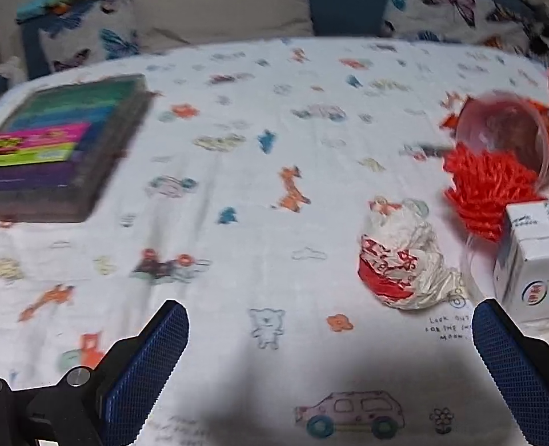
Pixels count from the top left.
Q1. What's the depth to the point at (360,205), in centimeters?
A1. 25.5 cm

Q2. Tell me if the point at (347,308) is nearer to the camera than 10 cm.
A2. nope

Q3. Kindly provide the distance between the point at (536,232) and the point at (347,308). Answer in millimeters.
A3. 114 mm

